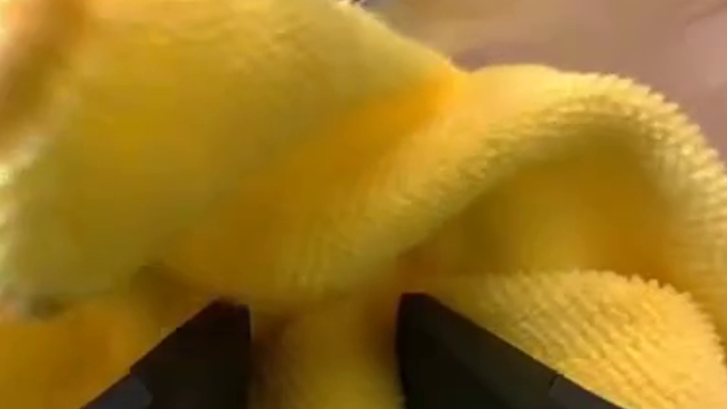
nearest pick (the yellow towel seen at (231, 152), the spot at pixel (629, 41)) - The yellow towel seen at (231, 152).
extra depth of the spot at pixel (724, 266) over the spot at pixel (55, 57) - 27 millimetres.
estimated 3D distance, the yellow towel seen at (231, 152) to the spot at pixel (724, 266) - 75 millimetres.
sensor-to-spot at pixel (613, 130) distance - 97 millimetres.
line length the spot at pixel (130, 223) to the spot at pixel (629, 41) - 147 millimetres.
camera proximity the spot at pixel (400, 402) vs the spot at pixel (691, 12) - The spot at pixel (400, 402).
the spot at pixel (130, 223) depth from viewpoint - 83 millimetres.
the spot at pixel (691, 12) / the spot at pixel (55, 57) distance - 170 millimetres.
